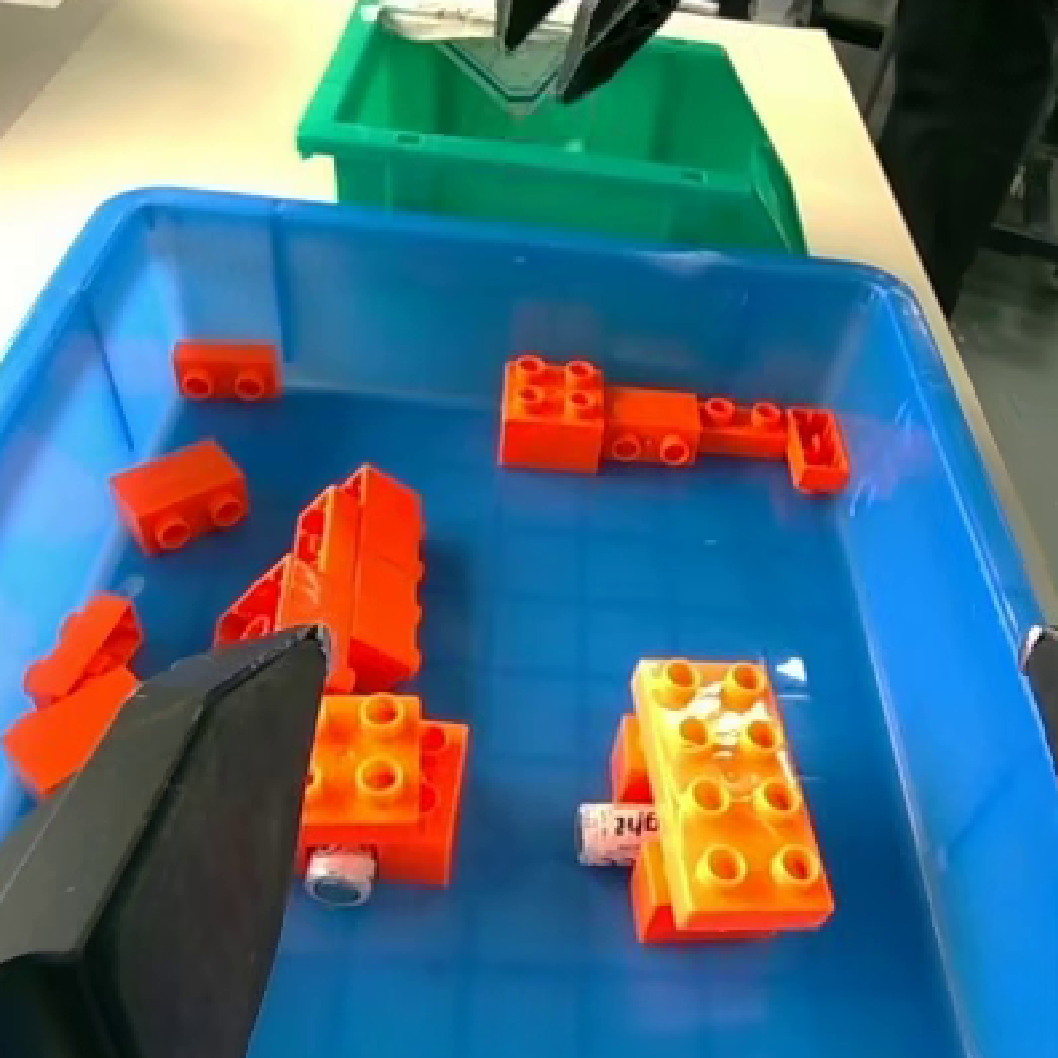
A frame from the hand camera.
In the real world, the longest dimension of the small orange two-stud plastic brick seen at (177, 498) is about 0.030 meters.
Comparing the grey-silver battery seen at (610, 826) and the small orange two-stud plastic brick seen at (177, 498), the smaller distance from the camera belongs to the grey-silver battery.
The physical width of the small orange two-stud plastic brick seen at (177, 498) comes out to 0.022 meters.
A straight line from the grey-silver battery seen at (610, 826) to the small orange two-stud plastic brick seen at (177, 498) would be 0.138 meters long.
